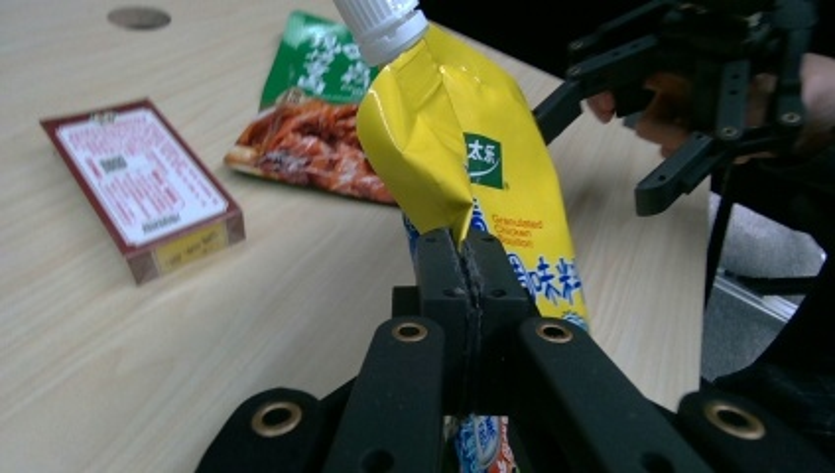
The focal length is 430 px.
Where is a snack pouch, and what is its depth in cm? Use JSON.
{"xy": [296, 146], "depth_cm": 29.2}
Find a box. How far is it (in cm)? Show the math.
Pixel: (170, 211)
Edge pixels: (94, 208), (190, 150)
Size in pixels = √((190 - 94)² + (208 - 150)²) = 112 px
Actual size ≈ 5.9 cm
Distance = focal length × actual size / size in pixels = 430 × 5.9 / 112 = 22.7 cm
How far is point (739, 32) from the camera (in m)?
0.20
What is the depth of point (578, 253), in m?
0.29
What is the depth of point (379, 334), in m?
0.07
